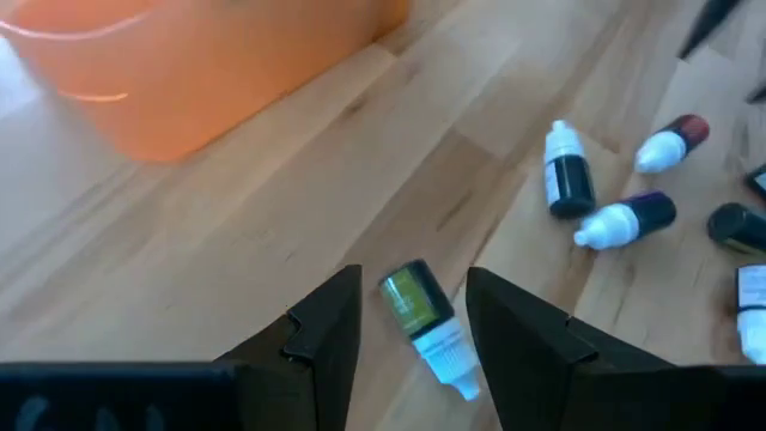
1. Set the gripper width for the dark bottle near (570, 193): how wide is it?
About 18 millimetres across.
